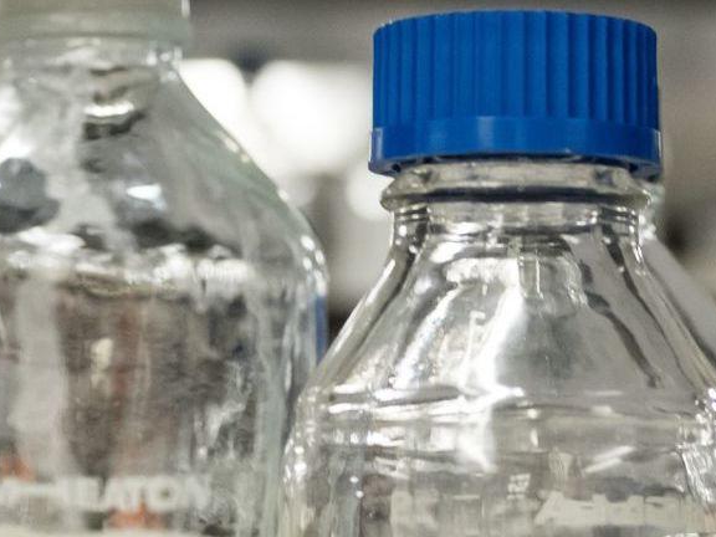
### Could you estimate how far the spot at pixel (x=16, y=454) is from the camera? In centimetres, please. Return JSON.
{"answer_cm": 57.0}

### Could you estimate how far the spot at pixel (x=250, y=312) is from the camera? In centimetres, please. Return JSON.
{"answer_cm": 59.2}

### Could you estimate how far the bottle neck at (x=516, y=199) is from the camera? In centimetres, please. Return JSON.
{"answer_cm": 55.1}

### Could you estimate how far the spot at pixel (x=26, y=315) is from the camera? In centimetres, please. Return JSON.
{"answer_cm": 57.9}

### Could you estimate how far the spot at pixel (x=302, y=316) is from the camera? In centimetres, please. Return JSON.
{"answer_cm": 60.3}

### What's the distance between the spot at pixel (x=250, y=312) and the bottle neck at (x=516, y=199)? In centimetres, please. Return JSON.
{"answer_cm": 7.4}

